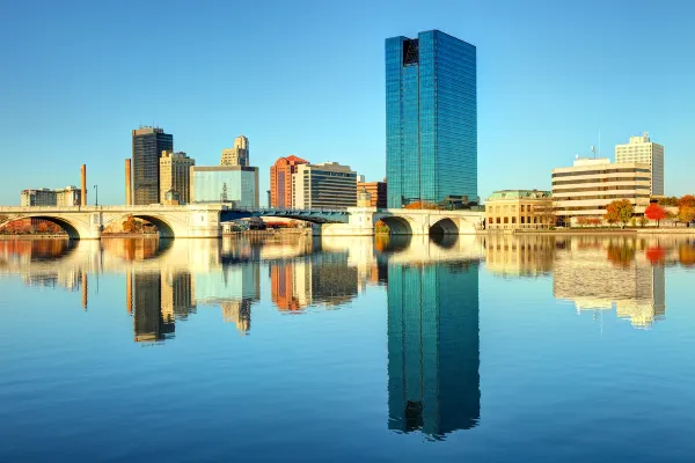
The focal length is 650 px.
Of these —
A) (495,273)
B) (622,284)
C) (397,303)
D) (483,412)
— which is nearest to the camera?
(483,412)

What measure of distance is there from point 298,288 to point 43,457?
34.5 meters

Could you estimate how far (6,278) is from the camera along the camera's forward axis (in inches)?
2394

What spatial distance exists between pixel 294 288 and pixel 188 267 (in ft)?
79.8

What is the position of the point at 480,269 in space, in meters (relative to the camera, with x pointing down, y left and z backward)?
(3.83, -13.49, -66.12)

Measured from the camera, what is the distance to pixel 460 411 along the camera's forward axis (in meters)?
18.2

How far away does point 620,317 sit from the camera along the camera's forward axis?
32969mm

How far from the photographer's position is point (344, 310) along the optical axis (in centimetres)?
3747

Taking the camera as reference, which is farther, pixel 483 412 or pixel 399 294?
pixel 399 294

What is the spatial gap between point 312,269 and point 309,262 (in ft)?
37.2

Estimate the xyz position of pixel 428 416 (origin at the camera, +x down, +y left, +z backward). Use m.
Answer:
(5.12, -2.23, -18.02)

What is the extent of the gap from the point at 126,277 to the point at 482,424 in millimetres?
48264

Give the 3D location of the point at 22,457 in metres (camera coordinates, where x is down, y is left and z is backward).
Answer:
(5.11, 7.34, -14.68)

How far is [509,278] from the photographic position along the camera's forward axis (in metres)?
55.3

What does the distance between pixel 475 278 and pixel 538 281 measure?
601cm

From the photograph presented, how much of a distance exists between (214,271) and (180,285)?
13.9 m

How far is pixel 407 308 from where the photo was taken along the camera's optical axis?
38094mm

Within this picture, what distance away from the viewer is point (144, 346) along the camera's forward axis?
27.3 metres

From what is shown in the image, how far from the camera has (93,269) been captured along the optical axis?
6956 cm

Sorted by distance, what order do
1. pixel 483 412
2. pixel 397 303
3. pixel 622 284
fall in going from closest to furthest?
pixel 483 412 < pixel 397 303 < pixel 622 284

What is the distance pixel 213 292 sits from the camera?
47.2 m

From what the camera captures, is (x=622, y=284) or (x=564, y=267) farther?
(x=564, y=267)

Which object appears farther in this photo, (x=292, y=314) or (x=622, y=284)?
(x=622, y=284)
